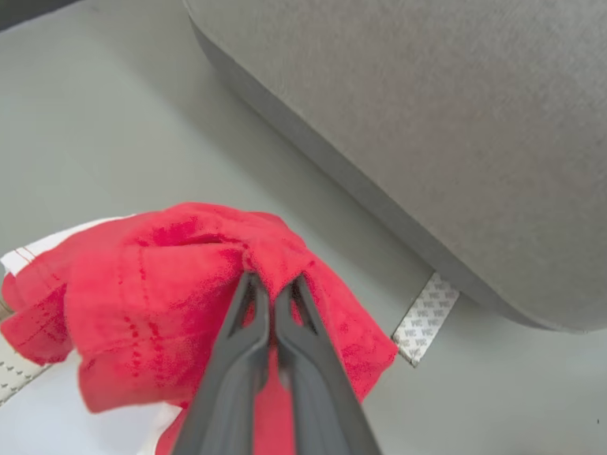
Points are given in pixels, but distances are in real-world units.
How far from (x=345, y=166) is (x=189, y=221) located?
0.302 meters

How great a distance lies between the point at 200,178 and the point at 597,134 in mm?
369

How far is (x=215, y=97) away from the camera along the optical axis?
1.710 feet

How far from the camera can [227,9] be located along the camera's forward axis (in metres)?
0.369

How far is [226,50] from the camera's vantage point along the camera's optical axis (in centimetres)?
40.2

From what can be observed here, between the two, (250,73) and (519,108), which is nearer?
(519,108)

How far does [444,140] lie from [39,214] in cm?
39.6

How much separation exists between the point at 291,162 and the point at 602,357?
488mm

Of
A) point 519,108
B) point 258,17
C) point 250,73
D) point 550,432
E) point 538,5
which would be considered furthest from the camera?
point 550,432

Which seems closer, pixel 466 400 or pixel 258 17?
pixel 258 17

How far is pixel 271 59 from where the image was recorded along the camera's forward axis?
374mm

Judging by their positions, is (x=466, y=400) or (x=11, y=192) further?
(x=466, y=400)

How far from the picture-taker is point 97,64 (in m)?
0.486

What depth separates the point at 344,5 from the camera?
11.81 inches

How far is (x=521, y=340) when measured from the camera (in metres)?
0.504

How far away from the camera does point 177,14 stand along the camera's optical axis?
0.567m

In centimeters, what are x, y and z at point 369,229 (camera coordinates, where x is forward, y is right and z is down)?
(50.5, 8.2, 0.3)

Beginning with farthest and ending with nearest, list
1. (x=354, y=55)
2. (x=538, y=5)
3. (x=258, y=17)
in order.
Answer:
1. (x=258, y=17)
2. (x=354, y=55)
3. (x=538, y=5)

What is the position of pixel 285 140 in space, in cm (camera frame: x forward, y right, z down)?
(52.2, -2.5, -11.6)

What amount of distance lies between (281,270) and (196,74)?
1.655 feet

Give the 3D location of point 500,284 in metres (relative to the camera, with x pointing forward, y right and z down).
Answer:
(0.376, 0.184, 0.054)

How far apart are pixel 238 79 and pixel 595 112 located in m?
0.324

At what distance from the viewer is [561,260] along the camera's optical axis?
32.2 cm
